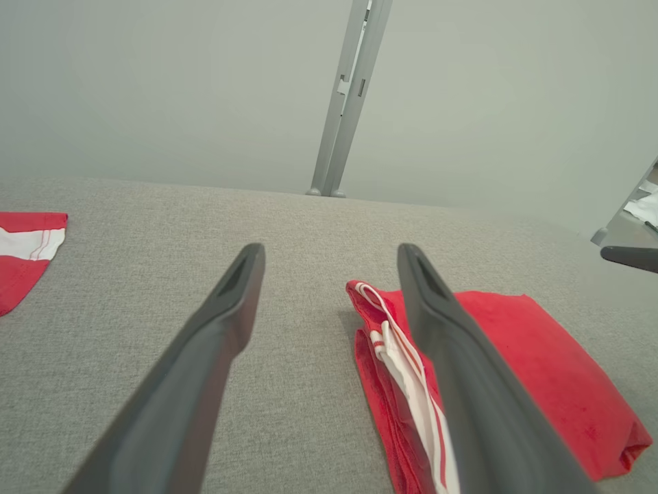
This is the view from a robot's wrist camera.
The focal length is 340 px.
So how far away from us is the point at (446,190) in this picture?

908 millimeters

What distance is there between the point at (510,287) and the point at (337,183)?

509 millimeters

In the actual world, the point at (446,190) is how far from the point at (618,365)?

633 millimeters

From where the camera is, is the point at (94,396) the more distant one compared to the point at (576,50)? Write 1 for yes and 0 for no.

0

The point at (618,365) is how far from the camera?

337 millimeters

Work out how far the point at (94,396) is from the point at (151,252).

136 millimeters

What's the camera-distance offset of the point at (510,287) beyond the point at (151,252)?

97 millimeters

